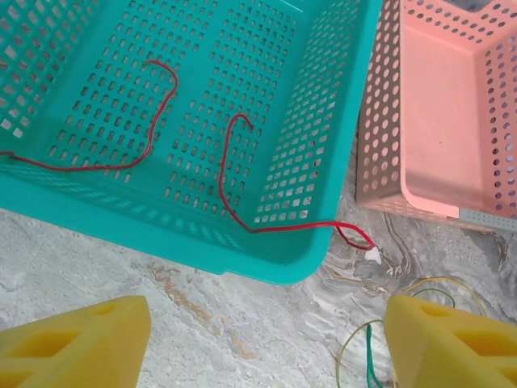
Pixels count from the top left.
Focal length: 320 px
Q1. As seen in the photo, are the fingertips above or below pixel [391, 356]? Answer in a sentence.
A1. In the photo, the fingertips are above pixel [391, 356].

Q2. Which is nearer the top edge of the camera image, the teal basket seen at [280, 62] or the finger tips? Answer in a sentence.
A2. The teal basket seen at [280, 62] is closer to the top edge than the finger tips.

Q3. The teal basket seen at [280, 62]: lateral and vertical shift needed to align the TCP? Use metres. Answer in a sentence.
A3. The planar move that aligns the end effector with the teal basket is 0.016 m right and 0.052 m up.

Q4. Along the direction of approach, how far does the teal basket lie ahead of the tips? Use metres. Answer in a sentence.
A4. Measured along the approach axis, the fingertips are short of the teal basket by 0.316 m.

